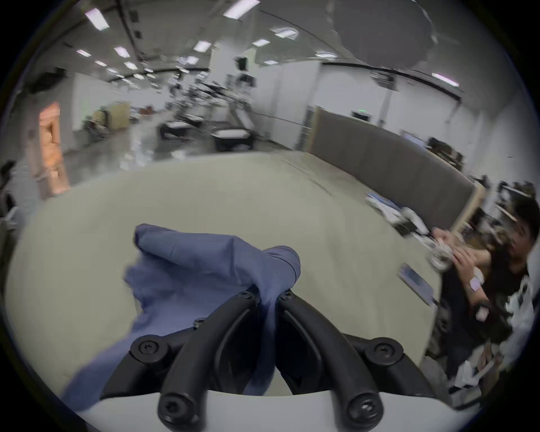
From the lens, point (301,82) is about 206cm away.
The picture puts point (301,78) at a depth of 203cm.
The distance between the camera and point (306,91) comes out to 205cm.
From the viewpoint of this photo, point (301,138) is 250cm away.
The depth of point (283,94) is 249cm.
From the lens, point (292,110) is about 243cm away.
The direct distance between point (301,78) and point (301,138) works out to 113cm.
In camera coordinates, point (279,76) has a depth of 239cm.
